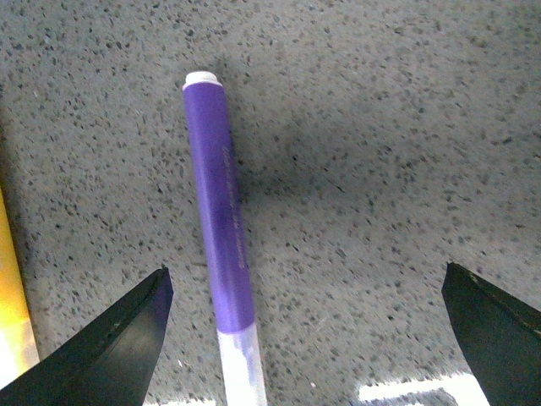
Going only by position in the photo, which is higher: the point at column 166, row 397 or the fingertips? The fingertips.
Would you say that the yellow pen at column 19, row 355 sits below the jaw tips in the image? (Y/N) Y.
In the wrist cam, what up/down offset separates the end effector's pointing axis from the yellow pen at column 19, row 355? Down by 5.0 cm.
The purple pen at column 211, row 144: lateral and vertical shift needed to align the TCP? Left by 3.0 cm / up by 2.9 cm.
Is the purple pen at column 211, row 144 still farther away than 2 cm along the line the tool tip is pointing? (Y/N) Y.
